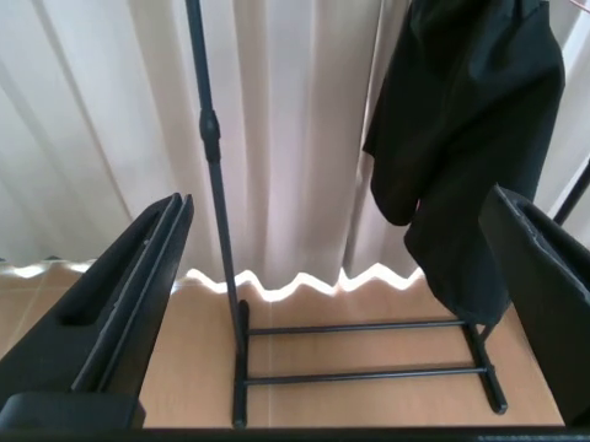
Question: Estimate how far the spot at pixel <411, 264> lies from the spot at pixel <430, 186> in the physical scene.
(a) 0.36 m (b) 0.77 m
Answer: b

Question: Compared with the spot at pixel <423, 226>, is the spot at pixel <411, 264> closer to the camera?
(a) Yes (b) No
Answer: b

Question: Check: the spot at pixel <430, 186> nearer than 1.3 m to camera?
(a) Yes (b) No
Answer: a

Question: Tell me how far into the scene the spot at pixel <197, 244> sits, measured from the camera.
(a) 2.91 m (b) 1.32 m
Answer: b

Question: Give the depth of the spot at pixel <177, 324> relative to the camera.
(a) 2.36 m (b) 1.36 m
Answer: b

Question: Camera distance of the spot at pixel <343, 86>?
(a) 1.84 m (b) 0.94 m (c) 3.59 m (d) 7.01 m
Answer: b

